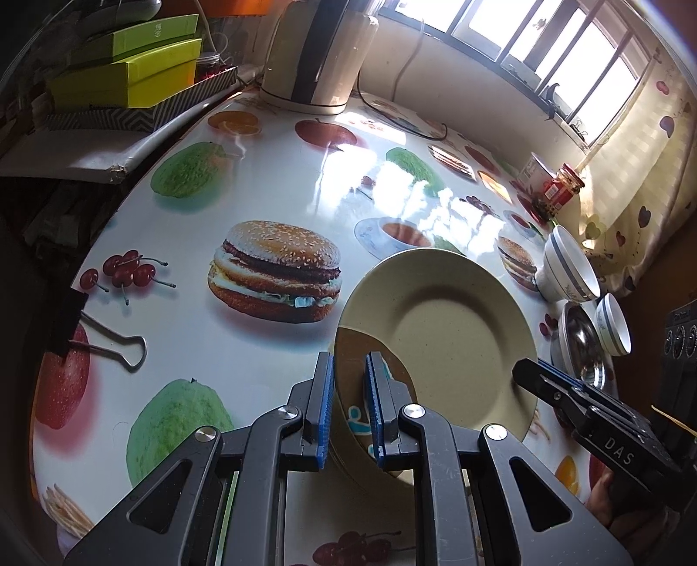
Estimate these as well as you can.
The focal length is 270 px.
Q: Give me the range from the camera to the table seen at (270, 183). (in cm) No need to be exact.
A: 22
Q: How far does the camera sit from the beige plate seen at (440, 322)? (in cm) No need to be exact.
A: 15
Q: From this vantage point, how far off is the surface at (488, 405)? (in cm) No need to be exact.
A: 14
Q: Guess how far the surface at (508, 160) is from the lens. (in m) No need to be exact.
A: 0.59
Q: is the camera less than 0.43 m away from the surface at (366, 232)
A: Yep.
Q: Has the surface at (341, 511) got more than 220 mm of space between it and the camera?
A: Nope.
